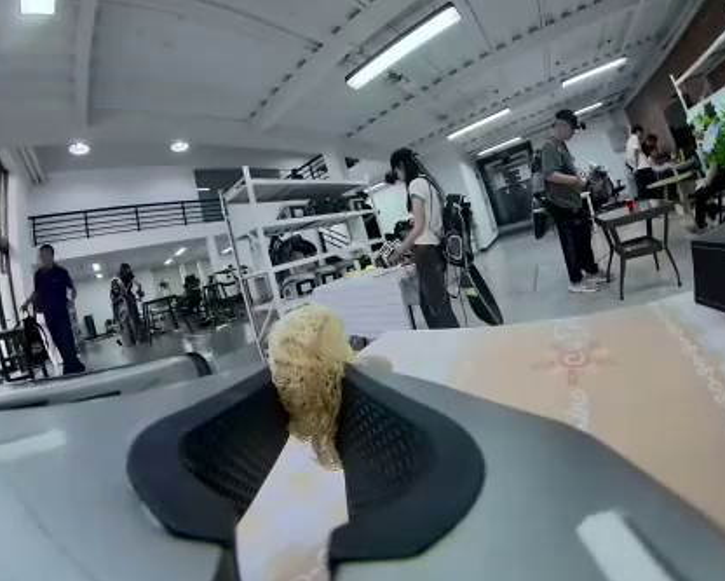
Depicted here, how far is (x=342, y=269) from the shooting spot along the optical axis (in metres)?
3.086

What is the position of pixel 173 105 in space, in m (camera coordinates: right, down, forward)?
(-1.877, -1.823, 1.794)

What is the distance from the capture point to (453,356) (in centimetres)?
47.0

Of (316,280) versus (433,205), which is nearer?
(433,205)

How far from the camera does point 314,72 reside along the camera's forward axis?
1.925m

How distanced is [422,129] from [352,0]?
11.234 ft

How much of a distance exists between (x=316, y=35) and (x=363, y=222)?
2.447 metres

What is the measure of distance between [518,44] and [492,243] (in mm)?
3581

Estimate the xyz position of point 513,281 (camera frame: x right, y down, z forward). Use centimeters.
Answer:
(193.9, -5.7, 327.9)

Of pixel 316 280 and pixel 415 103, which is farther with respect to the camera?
pixel 415 103

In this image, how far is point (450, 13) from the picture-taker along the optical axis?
1324 mm

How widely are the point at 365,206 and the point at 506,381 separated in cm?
338.1

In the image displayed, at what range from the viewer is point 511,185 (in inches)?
182.49

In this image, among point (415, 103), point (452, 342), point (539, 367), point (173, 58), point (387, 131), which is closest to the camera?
point (539, 367)

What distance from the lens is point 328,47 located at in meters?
1.737

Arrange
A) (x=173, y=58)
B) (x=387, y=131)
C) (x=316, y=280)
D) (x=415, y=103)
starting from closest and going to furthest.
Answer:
1. (x=173, y=58)
2. (x=316, y=280)
3. (x=415, y=103)
4. (x=387, y=131)

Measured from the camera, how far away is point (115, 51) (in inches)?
34.78

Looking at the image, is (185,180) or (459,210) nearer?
(459,210)

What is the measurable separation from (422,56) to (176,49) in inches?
102.60

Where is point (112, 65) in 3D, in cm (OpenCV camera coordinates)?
(-190.1, -168.1, 97.8)

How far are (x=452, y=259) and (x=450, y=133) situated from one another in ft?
14.166

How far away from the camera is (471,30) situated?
197.4 cm

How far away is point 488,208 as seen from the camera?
496.0cm
